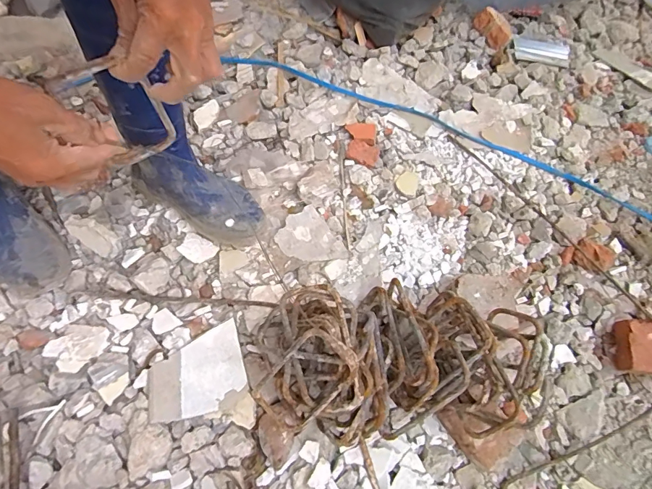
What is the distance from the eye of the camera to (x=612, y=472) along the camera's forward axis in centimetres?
56.7

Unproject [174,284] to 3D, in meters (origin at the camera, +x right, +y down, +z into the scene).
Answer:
(-0.248, 0.066, 0.700)

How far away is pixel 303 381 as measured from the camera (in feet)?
1.699

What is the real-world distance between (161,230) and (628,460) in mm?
811

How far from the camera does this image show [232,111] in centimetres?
87.5

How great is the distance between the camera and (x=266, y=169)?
77.5 cm

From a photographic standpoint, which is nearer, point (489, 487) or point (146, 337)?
point (489, 487)

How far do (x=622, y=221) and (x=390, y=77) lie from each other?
1.802 ft

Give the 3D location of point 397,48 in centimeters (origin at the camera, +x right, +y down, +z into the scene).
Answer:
(17.4, -47.3, 99.7)

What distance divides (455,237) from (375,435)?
14.26 inches

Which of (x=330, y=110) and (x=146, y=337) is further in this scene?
(x=330, y=110)

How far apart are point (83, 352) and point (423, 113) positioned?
2.438 ft

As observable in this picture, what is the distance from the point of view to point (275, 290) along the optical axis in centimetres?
67.9

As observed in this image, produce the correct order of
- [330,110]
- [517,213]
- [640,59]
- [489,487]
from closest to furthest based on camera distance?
[489,487]
[517,213]
[330,110]
[640,59]

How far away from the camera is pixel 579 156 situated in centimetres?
81.3

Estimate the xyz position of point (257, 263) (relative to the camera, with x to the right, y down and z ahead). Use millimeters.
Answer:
(-112, 32, 704)

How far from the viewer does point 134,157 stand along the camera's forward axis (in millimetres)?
486

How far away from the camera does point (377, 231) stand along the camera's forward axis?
715mm

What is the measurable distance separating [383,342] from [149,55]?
0.419 m

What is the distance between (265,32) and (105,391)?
81.3cm

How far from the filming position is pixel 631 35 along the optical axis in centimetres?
104.1

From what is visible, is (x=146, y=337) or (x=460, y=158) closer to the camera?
(x=146, y=337)

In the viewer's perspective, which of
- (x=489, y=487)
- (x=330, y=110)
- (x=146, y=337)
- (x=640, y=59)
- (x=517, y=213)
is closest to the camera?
(x=489, y=487)
